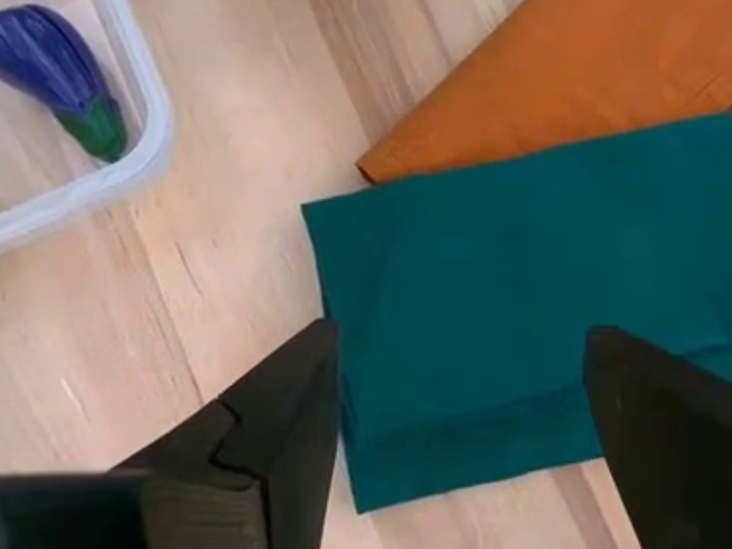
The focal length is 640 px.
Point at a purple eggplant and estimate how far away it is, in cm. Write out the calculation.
Pixel: (37, 53)
Edge pixels: (43, 102), (89, 46)
Apparent span = √((89 - 43)² + (102 - 46)²) = 72 px
True span ≈ 3.0 cm
Distance = focal length · true span / apparent span = 640 · 3.0 / 72 = 26.7 cm
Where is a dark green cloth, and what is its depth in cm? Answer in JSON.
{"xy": [672, 230], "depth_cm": 27.8}
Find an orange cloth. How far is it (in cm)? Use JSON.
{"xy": [672, 26], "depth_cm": 30.0}
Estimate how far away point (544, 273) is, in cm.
27.0
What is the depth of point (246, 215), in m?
0.285
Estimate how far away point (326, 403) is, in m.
0.088
